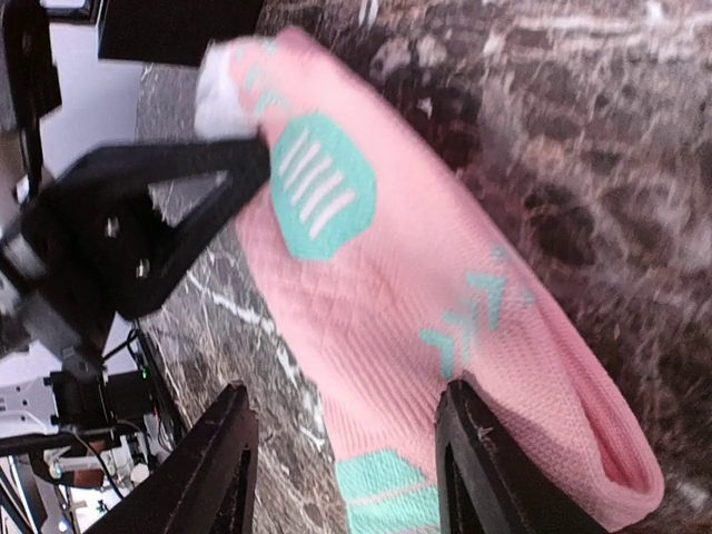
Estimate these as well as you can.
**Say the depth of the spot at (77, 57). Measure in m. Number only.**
0.386

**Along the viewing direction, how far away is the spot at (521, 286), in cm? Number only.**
7.4

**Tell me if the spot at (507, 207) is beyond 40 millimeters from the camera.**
Yep.

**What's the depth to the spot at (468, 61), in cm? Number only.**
8.3

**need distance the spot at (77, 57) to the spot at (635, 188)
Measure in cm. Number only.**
61.1

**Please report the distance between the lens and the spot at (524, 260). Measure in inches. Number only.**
3.1

